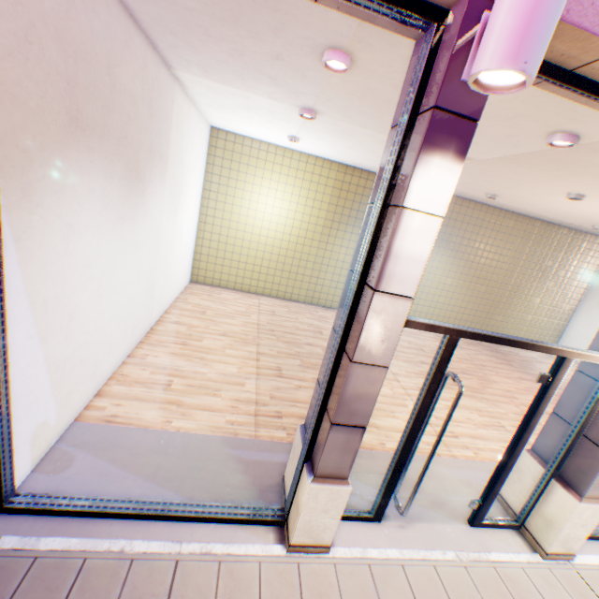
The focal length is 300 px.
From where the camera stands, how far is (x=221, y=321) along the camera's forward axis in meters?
7.14

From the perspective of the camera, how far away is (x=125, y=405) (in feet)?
13.0

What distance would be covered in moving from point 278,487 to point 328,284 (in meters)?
7.12

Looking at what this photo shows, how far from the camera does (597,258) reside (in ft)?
35.4

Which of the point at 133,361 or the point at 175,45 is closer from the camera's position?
the point at 175,45

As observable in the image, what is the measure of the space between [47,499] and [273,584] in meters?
2.09

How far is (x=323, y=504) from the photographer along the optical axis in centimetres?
262

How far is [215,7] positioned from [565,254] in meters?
12.9

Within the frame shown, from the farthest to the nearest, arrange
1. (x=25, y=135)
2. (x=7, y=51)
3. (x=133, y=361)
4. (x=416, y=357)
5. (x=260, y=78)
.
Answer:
(x=416, y=357) > (x=133, y=361) > (x=260, y=78) > (x=25, y=135) > (x=7, y=51)

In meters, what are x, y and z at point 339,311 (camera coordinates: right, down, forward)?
(0.36, 0.11, 2.71)

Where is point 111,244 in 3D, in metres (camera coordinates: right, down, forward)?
(-2.28, -0.67, 3.64)

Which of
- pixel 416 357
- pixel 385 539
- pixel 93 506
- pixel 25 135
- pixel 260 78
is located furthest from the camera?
pixel 416 357

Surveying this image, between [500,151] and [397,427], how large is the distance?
4.48 metres

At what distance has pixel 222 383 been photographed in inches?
193

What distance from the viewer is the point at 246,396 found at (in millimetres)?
4730

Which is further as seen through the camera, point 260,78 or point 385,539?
point 260,78

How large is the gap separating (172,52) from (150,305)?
3.92 m

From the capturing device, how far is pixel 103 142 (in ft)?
9.98

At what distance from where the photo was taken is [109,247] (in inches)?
141

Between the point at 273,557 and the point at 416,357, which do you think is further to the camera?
the point at 416,357

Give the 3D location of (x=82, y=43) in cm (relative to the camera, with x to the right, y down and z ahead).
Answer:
(-178, -211, 246)

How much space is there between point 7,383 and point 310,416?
2476 mm

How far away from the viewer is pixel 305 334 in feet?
24.9
